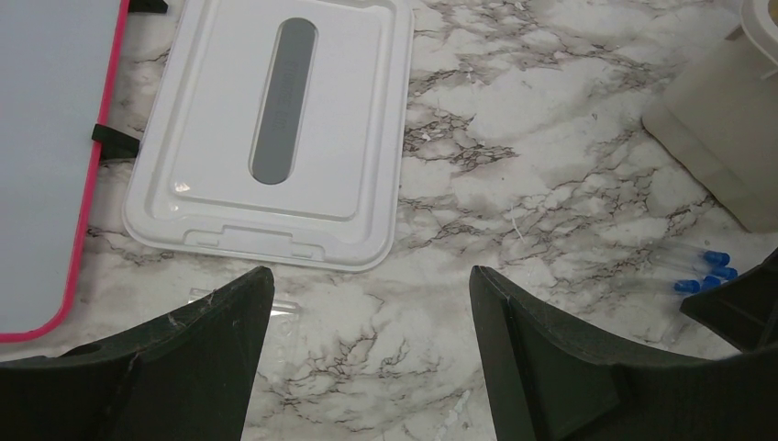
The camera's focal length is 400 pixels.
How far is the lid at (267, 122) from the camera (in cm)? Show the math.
Actual span ≈ 21.1 cm
Endpoints: (153, 110), (402, 138)
Span in the image = √((402 − 153)² + (138 − 110)²) = 251 px
Depth = focal length × actual span / span in the image = 400 × 21.1 / 251 = 33.6 cm
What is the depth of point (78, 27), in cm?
30.6
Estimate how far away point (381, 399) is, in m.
0.31
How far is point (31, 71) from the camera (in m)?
0.28
